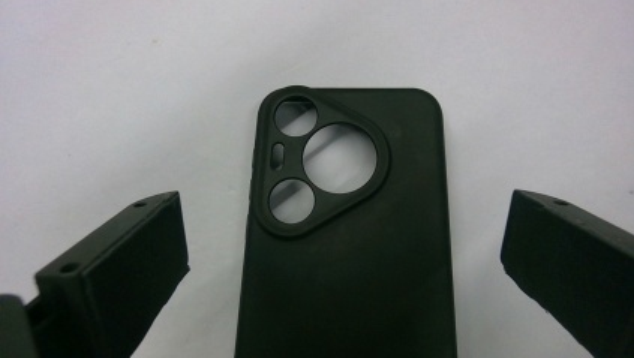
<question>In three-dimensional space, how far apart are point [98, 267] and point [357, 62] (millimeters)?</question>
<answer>The vector from point [98, 267] to point [357, 62] has a length of 137 millimeters.</answer>
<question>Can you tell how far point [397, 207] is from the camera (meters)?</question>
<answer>Point [397, 207] is at a depth of 0.129 meters.</answer>
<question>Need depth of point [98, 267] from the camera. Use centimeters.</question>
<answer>The distance from the camera to point [98, 267] is 5.8 centimeters.</answer>
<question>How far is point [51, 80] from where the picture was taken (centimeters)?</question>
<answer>The estimated depth of point [51, 80] from the camera is 16.8 centimeters.</answer>
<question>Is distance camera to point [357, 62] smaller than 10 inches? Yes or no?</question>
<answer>Yes.</answer>
